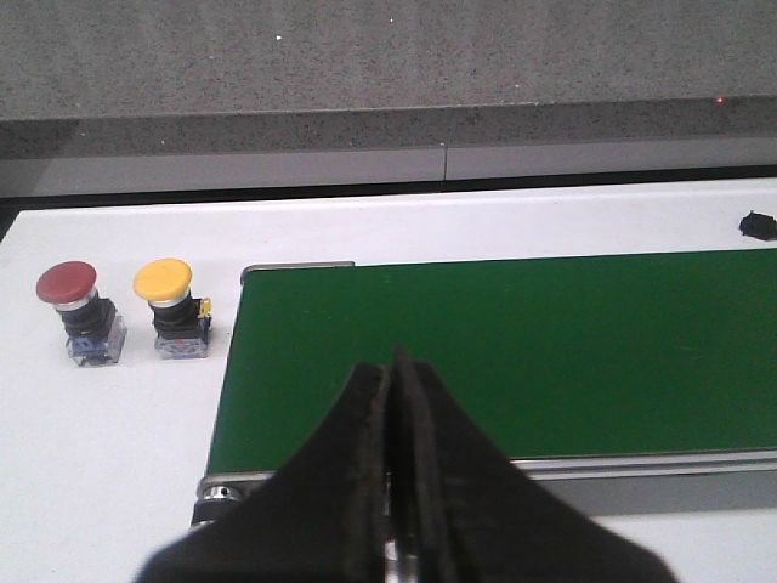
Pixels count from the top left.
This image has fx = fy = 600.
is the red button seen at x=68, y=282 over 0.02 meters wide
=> Yes
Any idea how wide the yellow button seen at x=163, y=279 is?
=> 0.036 meters
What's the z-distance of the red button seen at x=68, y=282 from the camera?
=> 0.402 meters
